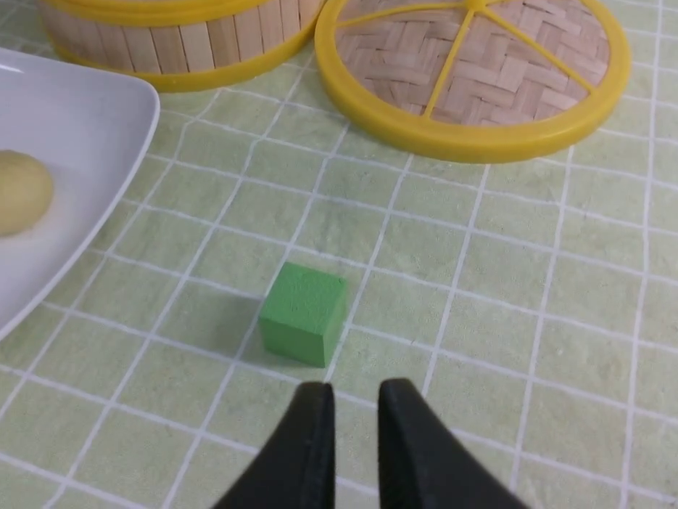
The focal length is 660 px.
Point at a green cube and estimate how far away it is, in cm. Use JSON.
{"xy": [301, 321], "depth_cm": 31.7}
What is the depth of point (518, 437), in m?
0.32
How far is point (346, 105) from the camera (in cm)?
45.3
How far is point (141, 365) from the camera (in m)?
0.34
